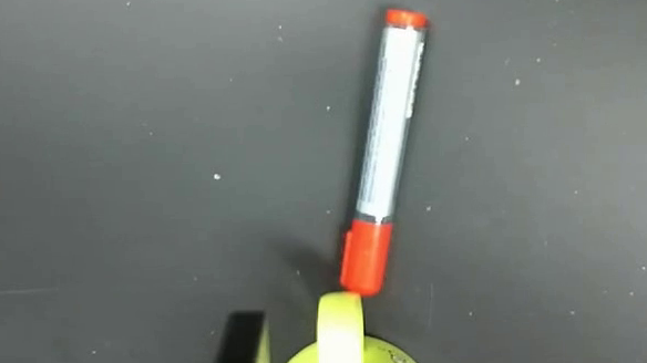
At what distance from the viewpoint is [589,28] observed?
36.2 cm

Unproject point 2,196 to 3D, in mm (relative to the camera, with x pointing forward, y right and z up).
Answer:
(391, -153, -8)

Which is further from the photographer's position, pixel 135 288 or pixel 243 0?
pixel 135 288

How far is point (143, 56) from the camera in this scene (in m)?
0.374

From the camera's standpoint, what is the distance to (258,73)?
1.225 feet

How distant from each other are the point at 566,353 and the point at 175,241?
0.654 feet

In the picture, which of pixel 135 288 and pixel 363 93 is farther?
pixel 135 288

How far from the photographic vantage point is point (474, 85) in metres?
0.370

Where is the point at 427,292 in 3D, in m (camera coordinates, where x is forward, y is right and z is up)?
(0.391, 0.050, -0.054)

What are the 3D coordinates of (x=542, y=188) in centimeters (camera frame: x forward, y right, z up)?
(37.8, 10.2, -0.4)

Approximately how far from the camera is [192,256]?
1.287 feet

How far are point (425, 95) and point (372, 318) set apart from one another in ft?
0.364

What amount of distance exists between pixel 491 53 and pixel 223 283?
16.6 centimetres

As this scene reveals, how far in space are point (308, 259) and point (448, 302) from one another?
71 mm

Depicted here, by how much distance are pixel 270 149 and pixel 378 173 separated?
0.052m

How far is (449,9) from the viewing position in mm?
364

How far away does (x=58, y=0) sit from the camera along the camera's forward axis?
371 millimetres

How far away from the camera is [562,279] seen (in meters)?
0.386

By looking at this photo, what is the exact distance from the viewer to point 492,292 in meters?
0.389

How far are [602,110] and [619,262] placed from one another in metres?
0.074
